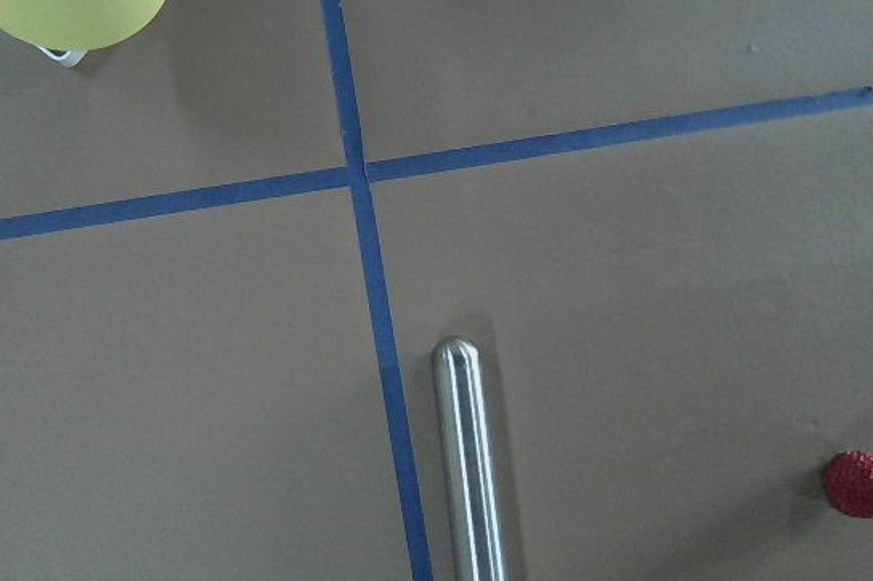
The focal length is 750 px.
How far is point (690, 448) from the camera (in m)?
0.365
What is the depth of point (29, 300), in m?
0.349
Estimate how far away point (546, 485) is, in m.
0.360
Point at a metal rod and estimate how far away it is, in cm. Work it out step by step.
Pixel: (479, 552)
Endpoints: (447, 476), (493, 471)
Apparent size = √((493 - 447)² + (476 - 471)²) = 46 px
Physical size ≈ 2.2 cm
Distance from the camera = focal length × physical size / apparent size = 750 × 2.2 / 46 = 35.9 cm
